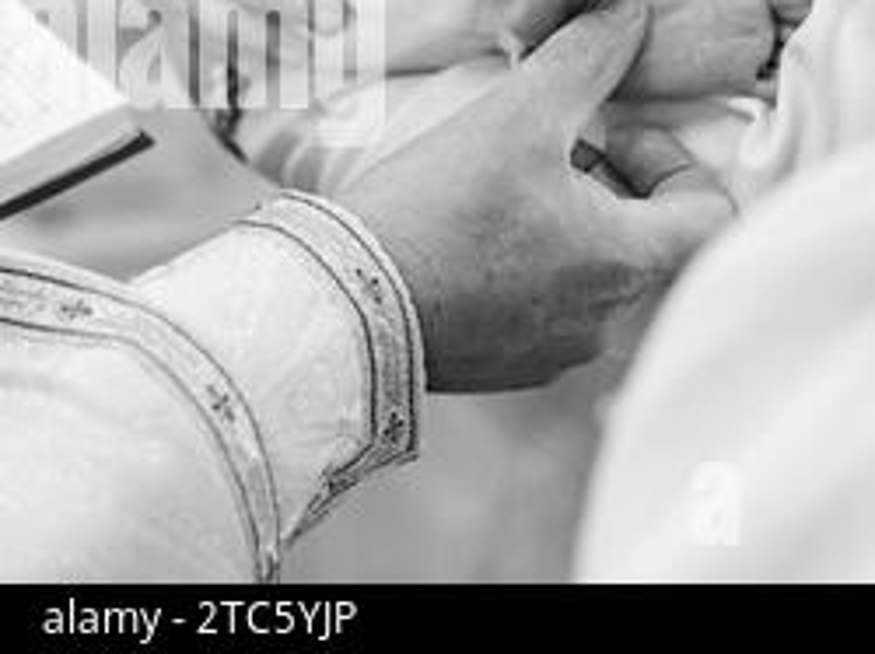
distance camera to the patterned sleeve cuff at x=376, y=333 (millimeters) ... 1102
